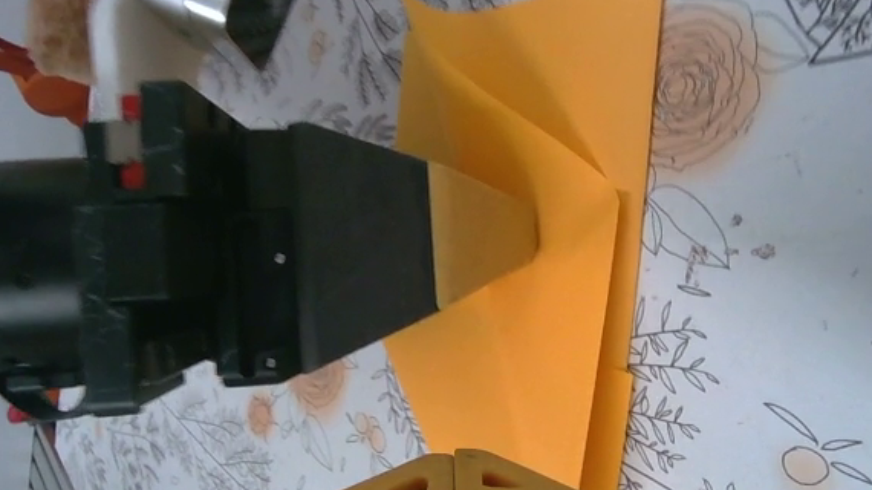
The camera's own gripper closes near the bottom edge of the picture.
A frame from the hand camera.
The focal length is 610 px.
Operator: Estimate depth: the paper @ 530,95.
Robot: 17.4 centimeters
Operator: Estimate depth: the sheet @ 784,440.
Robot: 12.7 centimeters
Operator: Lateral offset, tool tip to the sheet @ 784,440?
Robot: right 7.0 centimeters
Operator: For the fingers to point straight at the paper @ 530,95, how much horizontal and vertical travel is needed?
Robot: right 2.2 centimeters and up 3.8 centimeters
